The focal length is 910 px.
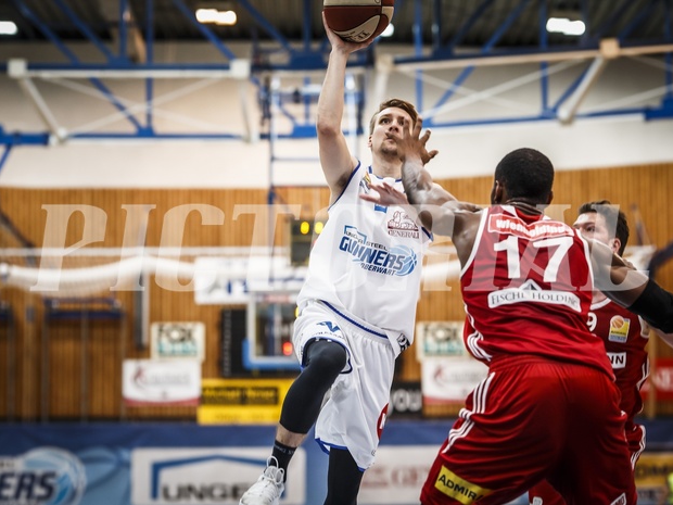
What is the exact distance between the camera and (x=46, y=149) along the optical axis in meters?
20.0

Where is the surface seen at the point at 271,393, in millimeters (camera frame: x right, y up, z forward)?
(-1323, -2890, 18651)

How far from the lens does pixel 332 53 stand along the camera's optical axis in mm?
5043

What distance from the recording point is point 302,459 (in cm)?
1455

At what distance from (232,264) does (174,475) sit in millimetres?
4759

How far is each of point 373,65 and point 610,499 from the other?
32.0 feet

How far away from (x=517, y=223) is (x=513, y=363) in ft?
2.27

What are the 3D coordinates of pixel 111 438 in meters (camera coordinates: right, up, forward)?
(-3.65, -3.01, 14.78)

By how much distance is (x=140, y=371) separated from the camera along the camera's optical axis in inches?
739

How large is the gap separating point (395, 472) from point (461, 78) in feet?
22.0

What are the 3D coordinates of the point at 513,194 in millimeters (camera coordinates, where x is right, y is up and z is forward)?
(891, 289, 4560)

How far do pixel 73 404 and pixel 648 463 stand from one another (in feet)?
38.0

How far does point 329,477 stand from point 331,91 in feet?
7.46

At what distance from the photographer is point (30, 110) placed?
66.2ft

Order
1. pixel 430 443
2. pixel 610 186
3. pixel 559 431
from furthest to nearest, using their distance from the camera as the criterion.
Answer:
pixel 610 186 → pixel 430 443 → pixel 559 431

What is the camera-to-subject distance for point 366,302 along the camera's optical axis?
18.2ft

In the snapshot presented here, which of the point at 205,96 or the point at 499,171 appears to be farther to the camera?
the point at 205,96

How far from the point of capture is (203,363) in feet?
63.1

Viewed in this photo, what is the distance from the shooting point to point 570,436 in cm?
404

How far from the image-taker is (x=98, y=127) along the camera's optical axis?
19.9 metres

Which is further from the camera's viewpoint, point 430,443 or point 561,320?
point 430,443

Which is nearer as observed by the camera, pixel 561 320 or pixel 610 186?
pixel 561 320

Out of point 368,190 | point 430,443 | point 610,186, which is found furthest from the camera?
point 610,186
